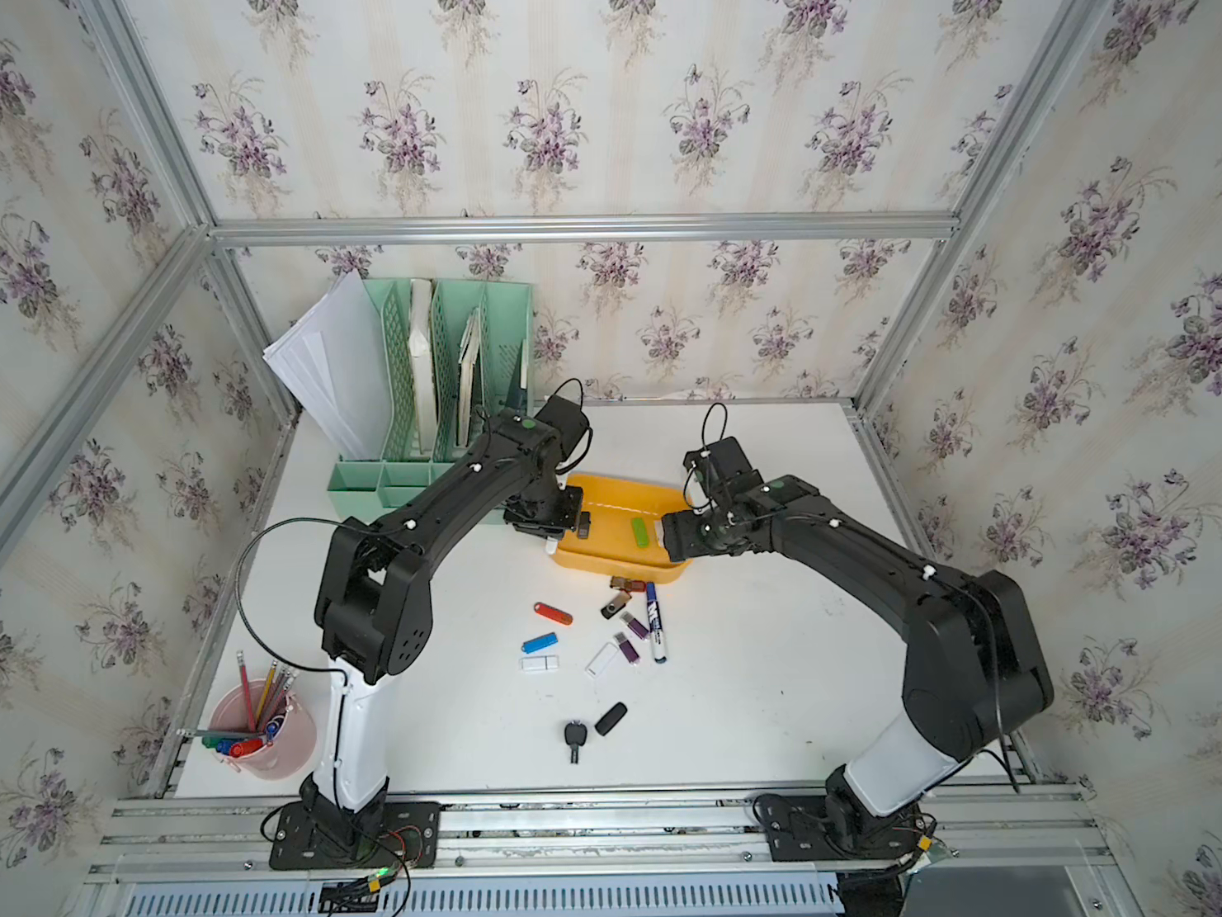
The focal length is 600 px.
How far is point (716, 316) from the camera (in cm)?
113.5
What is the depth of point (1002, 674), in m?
0.478
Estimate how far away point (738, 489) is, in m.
0.713
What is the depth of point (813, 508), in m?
0.624
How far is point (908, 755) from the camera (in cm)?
55.5
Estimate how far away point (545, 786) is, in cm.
78.7
